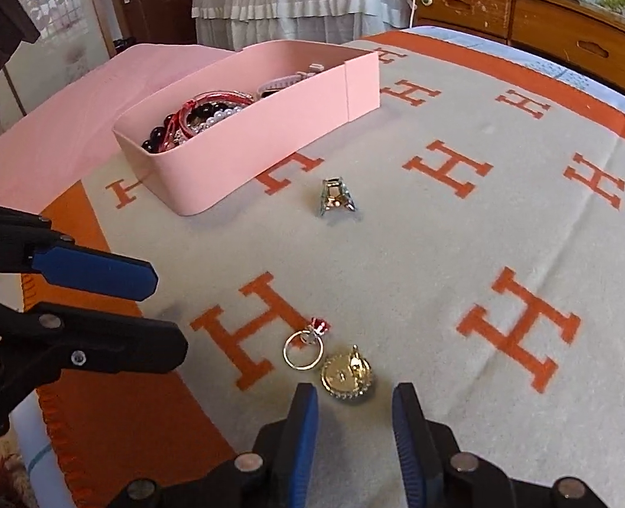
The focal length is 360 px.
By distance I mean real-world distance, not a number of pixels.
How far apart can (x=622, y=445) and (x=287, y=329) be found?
0.150 meters

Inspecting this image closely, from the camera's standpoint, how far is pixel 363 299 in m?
0.153

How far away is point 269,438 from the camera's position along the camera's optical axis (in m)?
0.087

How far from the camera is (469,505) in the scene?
5.6cm

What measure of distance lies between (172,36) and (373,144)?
326.9 centimetres

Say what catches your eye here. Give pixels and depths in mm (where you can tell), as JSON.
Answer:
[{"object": "red stone", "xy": [304, 345], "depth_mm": 142}, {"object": "wooden dresser", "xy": [618, 46]}, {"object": "round gold brooch", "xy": [349, 376], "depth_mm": 129}, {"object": "pink box", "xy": [247, 158], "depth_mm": 215}, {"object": "blue flower clip", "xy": [336, 198], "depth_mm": 186}]

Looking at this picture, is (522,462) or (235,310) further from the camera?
(235,310)

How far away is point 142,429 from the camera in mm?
126

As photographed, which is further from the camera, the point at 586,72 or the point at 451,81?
the point at 586,72

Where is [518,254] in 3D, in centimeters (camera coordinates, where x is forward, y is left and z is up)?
(15.6, -10.0, 0.2)

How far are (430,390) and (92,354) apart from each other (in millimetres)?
115

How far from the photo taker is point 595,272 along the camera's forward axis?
142 millimetres

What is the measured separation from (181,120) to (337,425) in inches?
8.43

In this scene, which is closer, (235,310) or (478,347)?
(478,347)

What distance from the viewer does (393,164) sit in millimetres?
216

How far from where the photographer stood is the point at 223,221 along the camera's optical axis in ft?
0.663

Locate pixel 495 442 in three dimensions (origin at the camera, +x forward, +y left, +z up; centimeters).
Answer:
(10.3, -6.4, -6.6)

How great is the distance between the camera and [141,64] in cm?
110.6
